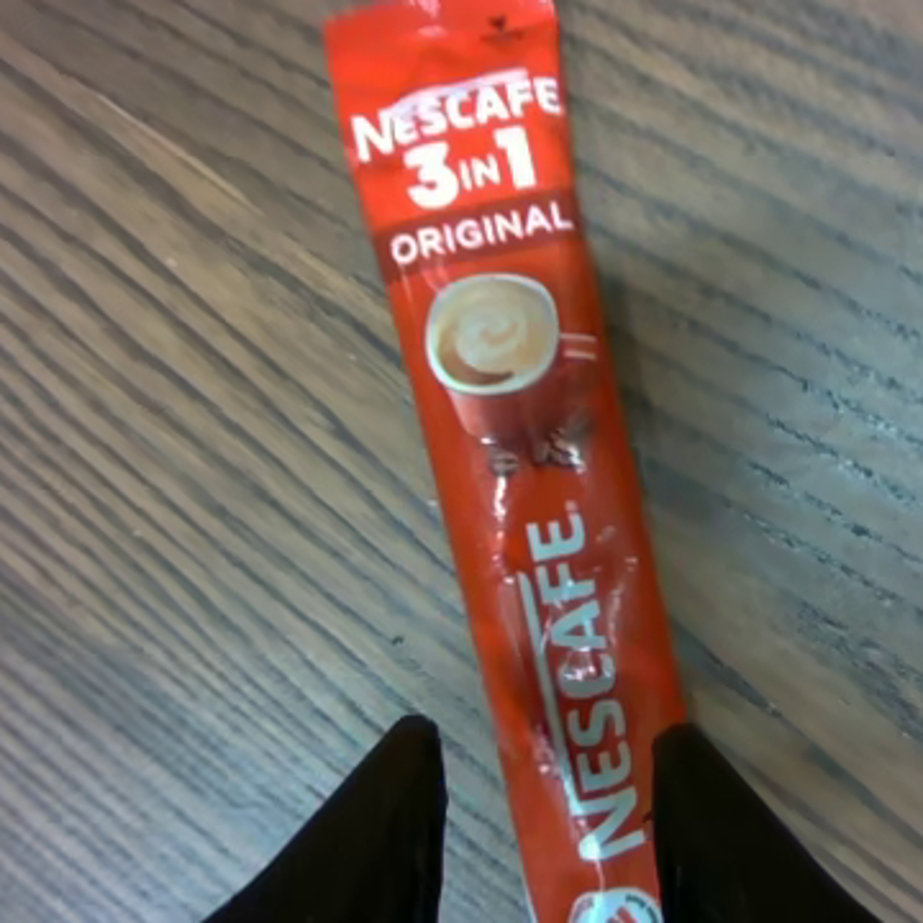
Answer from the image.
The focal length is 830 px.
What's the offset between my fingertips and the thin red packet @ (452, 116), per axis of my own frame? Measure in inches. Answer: left 0.6, then up 2.6, then forward 1.9
